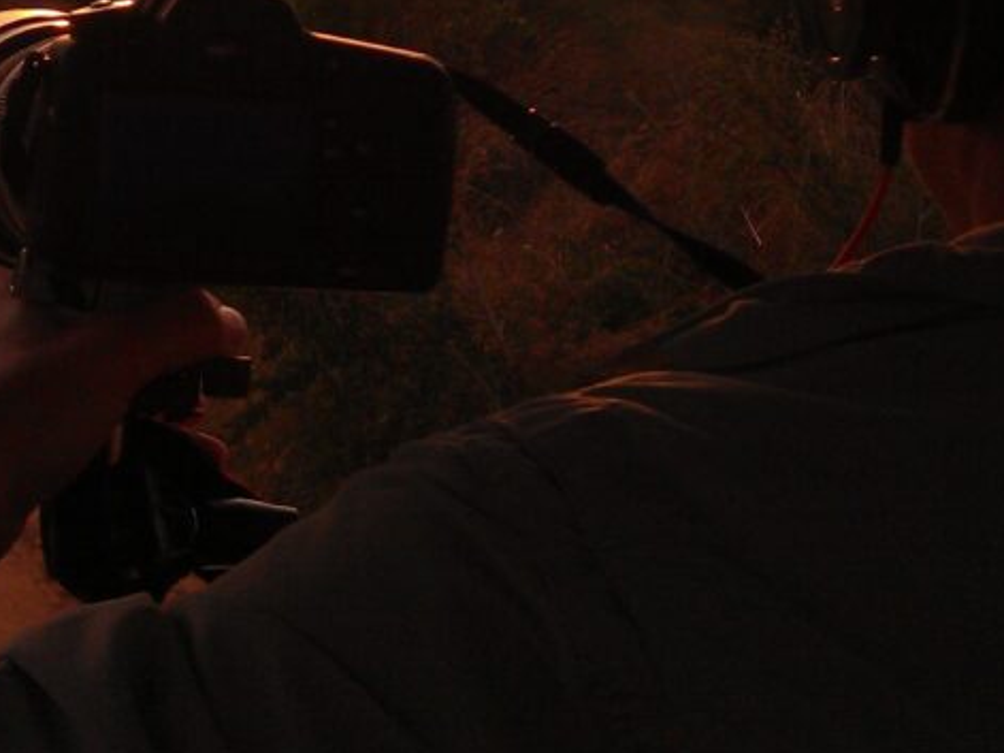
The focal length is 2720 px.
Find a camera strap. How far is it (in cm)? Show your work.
Pixel: (591, 173)
Edge pixels: (450, 73), (747, 286)
Size in the image = √((747 − 450)² + (286 − 73)²) = 365 px
True size ≈ 12.6 cm
Distance = focal length × true size ÷ size in the image = 2720 × 12.6 ÷ 365 = 93.9 cm
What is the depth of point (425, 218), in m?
0.81
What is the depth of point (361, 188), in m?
0.80
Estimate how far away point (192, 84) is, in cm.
77.2
